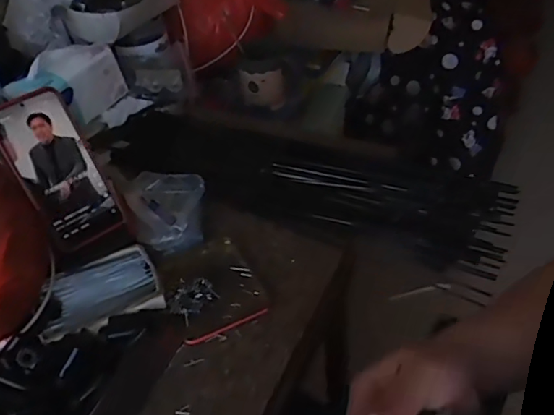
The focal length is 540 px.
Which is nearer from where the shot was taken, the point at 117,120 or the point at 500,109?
the point at 117,120

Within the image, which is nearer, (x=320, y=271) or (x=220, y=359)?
(x=220, y=359)

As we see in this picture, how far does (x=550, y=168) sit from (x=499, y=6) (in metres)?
0.45

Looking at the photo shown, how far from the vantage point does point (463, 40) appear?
4.367 ft

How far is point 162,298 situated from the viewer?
576mm

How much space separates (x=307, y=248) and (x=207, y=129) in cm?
27.3

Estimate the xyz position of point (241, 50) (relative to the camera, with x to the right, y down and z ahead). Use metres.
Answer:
(-0.060, -0.270, 0.931)

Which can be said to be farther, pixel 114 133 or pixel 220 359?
pixel 114 133

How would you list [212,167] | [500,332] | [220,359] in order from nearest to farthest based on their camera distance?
[500,332] < [220,359] < [212,167]

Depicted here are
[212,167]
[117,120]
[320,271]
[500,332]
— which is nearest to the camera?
[500,332]

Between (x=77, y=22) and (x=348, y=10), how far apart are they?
1.707 ft

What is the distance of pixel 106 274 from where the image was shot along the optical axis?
1.966ft

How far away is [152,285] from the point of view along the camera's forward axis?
58.6cm

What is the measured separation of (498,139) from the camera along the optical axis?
4.707ft

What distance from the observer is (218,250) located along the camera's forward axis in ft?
2.15

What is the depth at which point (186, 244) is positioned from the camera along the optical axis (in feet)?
2.10

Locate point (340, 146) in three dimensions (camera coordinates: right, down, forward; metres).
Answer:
(0.091, -0.088, 0.777)

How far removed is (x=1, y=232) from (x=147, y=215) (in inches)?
7.25

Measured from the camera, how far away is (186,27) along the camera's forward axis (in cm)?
102.6

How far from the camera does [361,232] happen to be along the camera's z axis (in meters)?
0.66

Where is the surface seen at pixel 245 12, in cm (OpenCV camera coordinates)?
(-5.9, -36.7, 102.2)

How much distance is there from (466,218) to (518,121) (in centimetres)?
89.7

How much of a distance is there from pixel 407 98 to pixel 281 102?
58.0 centimetres
